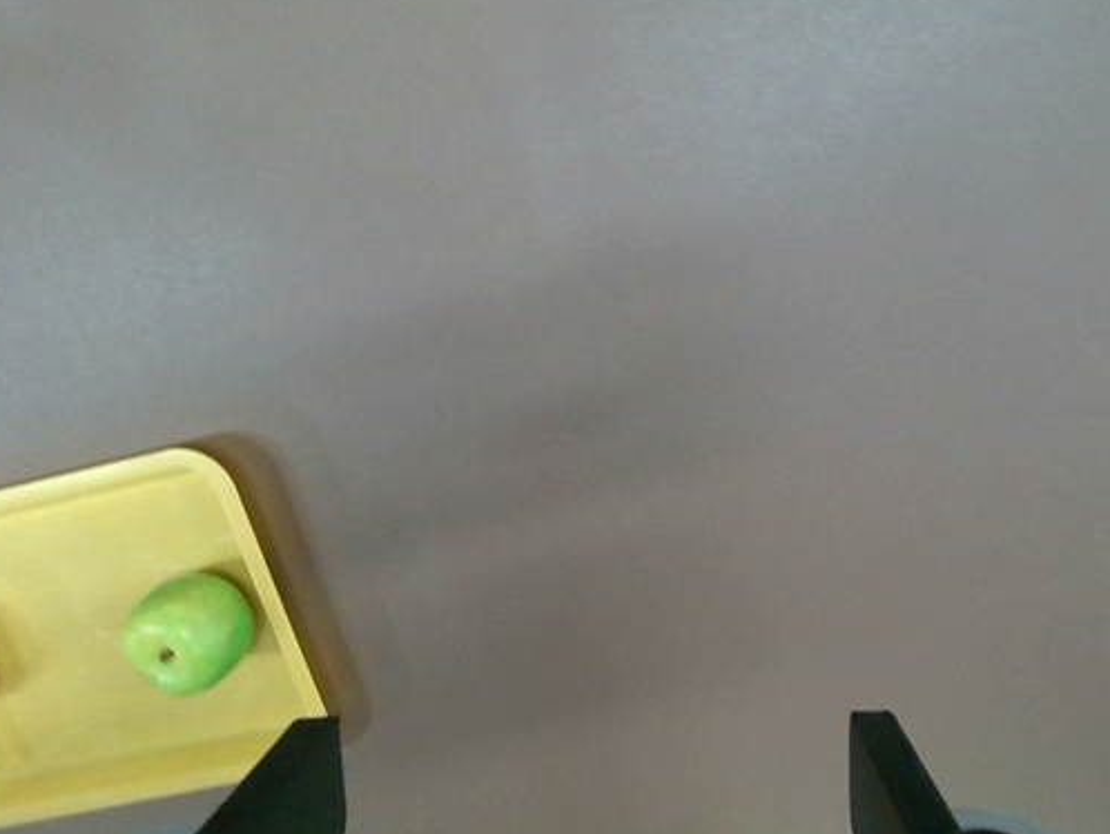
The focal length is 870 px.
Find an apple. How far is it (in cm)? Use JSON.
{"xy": [190, 634], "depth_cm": 57.8}
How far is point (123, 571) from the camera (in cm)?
64.0
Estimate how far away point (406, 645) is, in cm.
65.2
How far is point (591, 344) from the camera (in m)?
0.577
